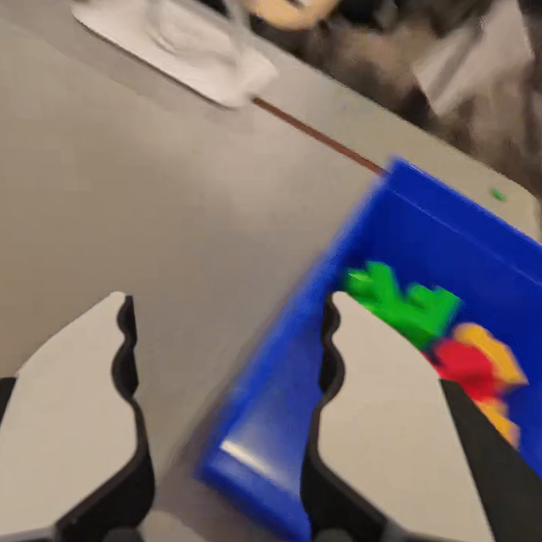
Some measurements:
what depth is point (403, 68) at
[centimetres]

297.9 cm, roughly.

How far apart, point to point, are point (84, 178) and point (292, 276)? [centimetres]

About 21.1 cm, straight-line.

Please determine how far apart point (403, 68) and point (240, 452) are. [centimetres]

Around 319.4 cm.

